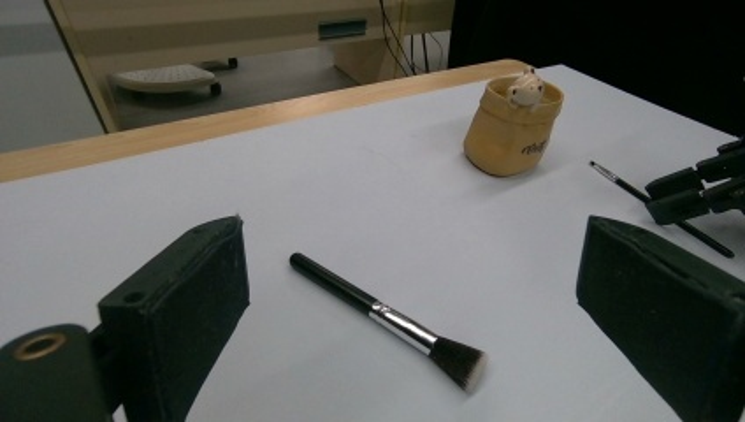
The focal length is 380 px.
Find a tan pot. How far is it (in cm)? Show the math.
Location: (505, 145)
Opposite edges: (476, 110), (547, 140)
Size in pixels = √((547 - 476)² + (140 - 110)²) = 77 px
Actual size ≈ 7.4 cm
Depth = focal length · actual size / size in pixels = 380 · 7.4 / 77 = 36.5 cm
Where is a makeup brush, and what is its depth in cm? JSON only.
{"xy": [459, 359], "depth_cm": 22.1}
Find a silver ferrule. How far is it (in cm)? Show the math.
Location: (420, 338)
Opposite edges: (372, 305), (432, 345)
Size in pixels = √((432 - 372)² + (345 - 305)²) = 72 px
Actual size ≈ 4.5 cm
Depth = focal length · actual size / size in pixels = 380 · 4.5 / 72 = 23.8 cm
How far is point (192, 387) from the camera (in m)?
0.070
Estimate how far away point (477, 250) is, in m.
0.306
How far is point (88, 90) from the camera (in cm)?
120.2
